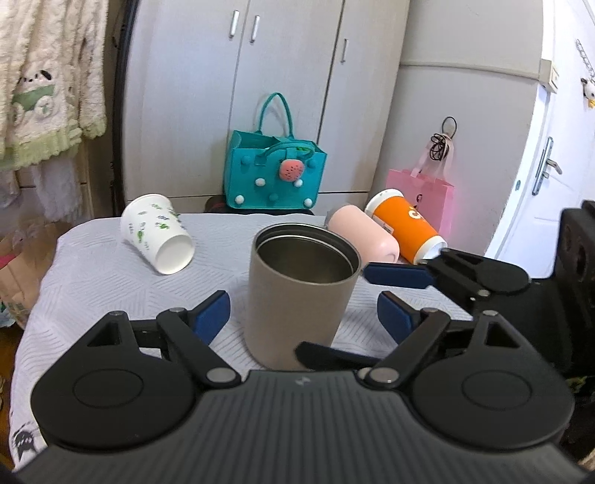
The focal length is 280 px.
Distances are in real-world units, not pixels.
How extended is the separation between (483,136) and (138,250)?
985 mm

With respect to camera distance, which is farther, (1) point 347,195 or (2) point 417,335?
(1) point 347,195

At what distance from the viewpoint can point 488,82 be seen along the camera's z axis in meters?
0.68

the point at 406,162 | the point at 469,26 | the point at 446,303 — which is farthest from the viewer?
the point at 406,162

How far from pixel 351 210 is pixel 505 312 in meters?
0.28

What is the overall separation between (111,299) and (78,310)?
3.9 cm

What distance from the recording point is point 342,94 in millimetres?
983

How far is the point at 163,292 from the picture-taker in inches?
9.92

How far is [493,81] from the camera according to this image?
661 millimetres

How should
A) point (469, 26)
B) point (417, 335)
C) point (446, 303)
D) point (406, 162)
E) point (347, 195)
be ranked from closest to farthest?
point (417, 335) < point (446, 303) < point (469, 26) < point (406, 162) < point (347, 195)

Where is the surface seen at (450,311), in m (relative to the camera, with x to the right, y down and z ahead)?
(0.195, 0.107, 0.313)

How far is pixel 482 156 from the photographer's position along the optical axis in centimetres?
75.7

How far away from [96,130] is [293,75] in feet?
2.21

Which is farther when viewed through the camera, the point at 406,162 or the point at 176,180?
the point at 406,162

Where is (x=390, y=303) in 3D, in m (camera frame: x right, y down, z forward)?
(0.047, 0.039, 0.137)

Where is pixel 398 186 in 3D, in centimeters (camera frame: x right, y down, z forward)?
(38.1, -16.7, 103.3)

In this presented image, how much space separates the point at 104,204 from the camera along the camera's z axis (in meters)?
0.96

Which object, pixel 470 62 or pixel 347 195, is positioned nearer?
pixel 470 62

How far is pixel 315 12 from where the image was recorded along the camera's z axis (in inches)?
29.98

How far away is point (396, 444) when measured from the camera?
0.118ft

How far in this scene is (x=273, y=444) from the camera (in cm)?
3.7

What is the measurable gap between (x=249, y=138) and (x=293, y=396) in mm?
871

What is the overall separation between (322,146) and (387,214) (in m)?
0.70
